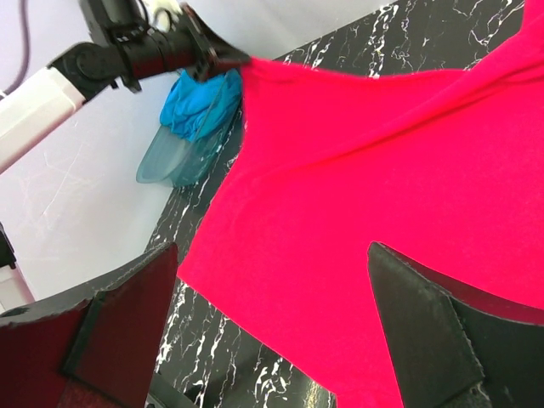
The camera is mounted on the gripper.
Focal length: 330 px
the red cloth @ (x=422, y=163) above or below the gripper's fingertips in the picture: Above.
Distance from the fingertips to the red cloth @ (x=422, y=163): 29.9 cm.
